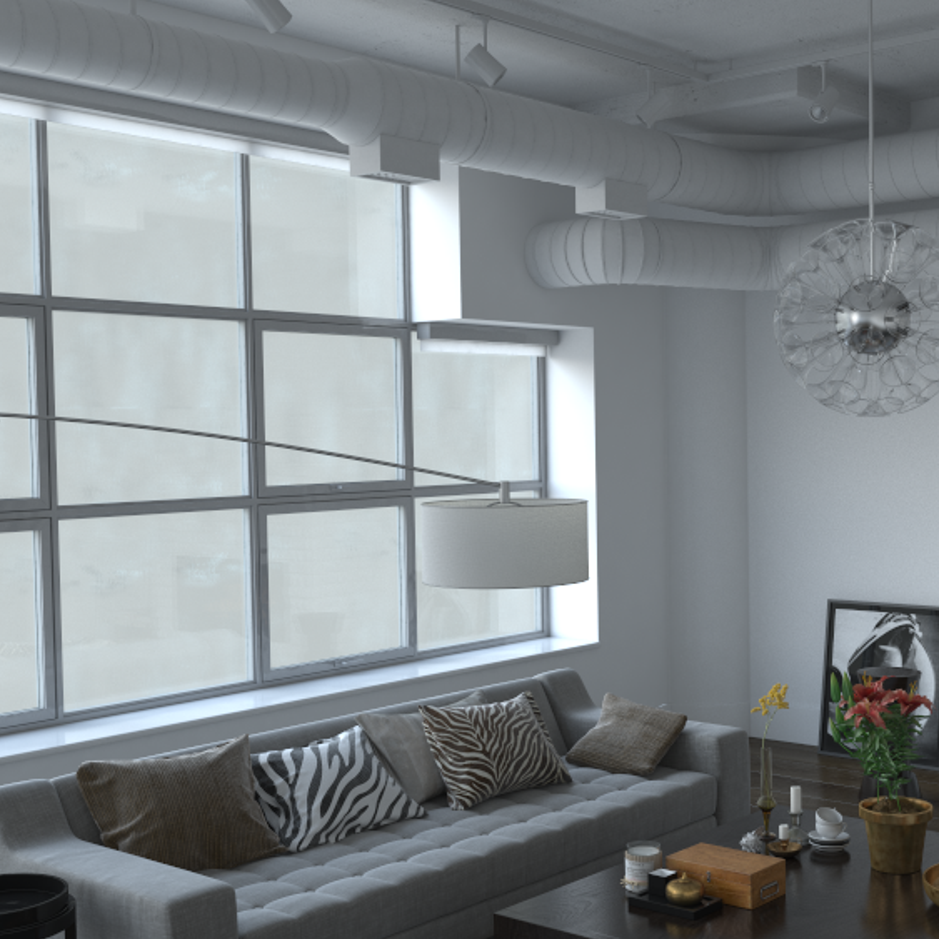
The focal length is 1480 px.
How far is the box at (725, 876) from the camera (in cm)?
396.8
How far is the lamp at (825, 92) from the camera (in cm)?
604.1
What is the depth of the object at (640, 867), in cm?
401.9
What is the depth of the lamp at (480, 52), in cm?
531.1
